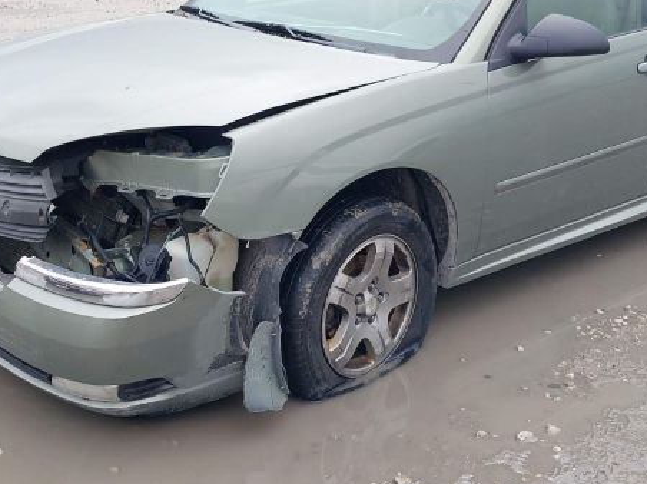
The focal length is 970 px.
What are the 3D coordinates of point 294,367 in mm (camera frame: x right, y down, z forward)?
(-101, 427, 3349)

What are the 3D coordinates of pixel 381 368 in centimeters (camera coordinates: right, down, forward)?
(22, 47, 367)

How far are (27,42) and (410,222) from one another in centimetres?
191

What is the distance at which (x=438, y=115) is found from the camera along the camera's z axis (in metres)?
3.49

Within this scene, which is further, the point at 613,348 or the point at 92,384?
the point at 613,348

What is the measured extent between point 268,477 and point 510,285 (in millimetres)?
1830

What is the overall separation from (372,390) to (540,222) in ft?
3.50

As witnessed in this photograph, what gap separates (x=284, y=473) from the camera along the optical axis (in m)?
3.16

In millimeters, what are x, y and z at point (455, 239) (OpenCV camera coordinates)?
(515, -10, 3770)

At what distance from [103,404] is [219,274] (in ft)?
1.77

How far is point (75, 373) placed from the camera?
2968mm

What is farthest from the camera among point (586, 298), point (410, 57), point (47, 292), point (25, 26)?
point (25, 26)

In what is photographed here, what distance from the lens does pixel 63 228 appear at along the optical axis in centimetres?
333

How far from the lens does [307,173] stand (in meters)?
3.12

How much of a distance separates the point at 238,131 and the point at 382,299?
3.03ft

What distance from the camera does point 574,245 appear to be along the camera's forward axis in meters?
4.99

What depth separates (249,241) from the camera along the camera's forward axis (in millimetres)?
3124

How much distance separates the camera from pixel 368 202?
341cm

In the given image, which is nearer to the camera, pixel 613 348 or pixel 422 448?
pixel 422 448

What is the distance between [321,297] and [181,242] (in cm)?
53

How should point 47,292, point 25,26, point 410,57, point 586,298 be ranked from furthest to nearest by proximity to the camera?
point 25,26 > point 586,298 > point 410,57 > point 47,292

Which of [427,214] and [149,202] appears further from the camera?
[427,214]

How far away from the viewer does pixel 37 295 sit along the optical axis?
2.97 m
